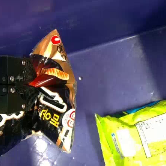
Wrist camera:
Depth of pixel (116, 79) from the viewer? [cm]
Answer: I'd say 25.4 centimetres.
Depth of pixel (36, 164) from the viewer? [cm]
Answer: I'd say 24.8 centimetres.
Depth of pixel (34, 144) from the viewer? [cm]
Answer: I'd say 25.3 centimetres.
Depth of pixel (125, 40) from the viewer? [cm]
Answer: I'd say 26.1 centimetres.
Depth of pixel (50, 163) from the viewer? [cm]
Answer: I'd say 24.6 centimetres.
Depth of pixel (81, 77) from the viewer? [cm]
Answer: I'd say 26.0 centimetres.
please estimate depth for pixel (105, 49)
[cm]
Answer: Pixel (105, 49) sits about 26.2 centimetres away.
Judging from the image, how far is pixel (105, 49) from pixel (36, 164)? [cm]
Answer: I'd say 23.0 centimetres.
